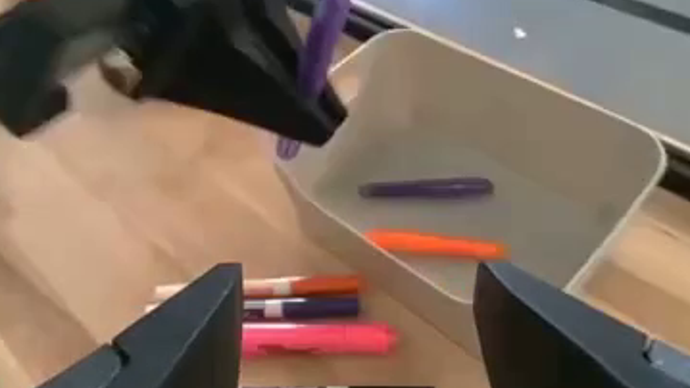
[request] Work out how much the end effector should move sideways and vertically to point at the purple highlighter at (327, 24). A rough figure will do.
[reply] Shift 0.00m to the left and 0.03m up.
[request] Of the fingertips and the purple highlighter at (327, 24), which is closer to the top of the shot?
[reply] The purple highlighter at (327, 24) is closer to the top edge than the fingertips.
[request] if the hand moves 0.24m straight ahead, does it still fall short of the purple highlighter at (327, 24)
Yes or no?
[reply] no
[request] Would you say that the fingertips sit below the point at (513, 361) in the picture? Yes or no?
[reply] No.
